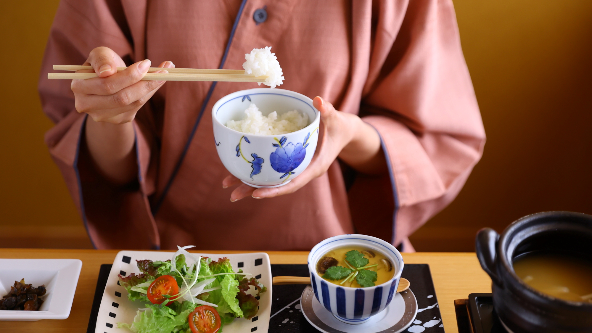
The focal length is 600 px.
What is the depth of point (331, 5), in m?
0.75
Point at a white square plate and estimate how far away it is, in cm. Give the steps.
Location: (129, 308)
Edge pixels: (103, 294), (270, 286)
Span in pixels = √((270 - 103)² + (294 - 286)²) = 167 px
Real span ≈ 17.7 cm
Depth = focal length × real span / span in pixels = 600 × 17.7 / 167 = 63.6 cm
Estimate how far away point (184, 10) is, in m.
0.73
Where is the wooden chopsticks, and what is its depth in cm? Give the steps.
Location: (164, 77)
Edge pixels: (47, 73), (265, 77)
Span in pixels = √((265 - 47)² + (77 - 73)²) = 218 px
Real span ≈ 22.1 cm
Depth = focal length × real span / span in pixels = 600 × 22.1 / 218 = 60.8 cm
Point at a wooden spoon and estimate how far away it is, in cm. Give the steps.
Location: (306, 281)
Edge pixels: (273, 279), (409, 284)
Span in pixels = √((409 - 273)² + (284 - 279)²) = 136 px
Real span ≈ 15.1 cm
Depth = focal length × real span / span in pixels = 600 × 15.1 / 136 = 66.6 cm
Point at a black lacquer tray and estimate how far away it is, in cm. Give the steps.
Location: (293, 293)
Edge pixels: (92, 302), (435, 299)
Span in pixels = √((435 - 92)² + (302 - 299)²) = 343 px
Real span ≈ 36.8 cm
Depth = focal length × real span / span in pixels = 600 × 36.8 / 343 = 64.4 cm
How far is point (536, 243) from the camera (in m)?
0.48
